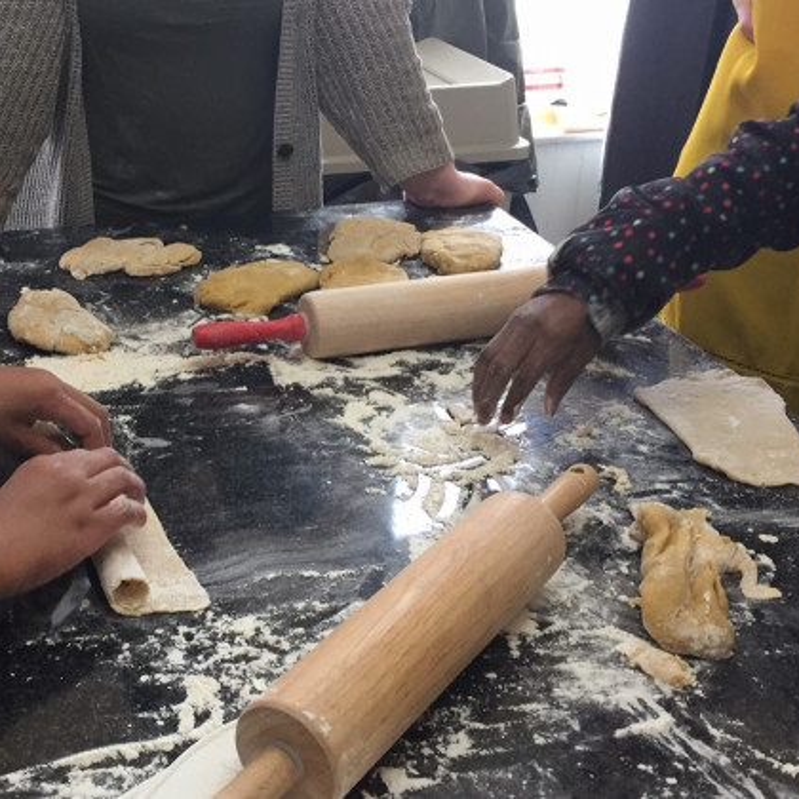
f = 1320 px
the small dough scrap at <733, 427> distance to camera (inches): 42.0
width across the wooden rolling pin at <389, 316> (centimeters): 5.6
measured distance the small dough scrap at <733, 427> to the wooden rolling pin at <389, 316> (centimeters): 31.4
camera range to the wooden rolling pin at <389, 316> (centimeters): 120.4
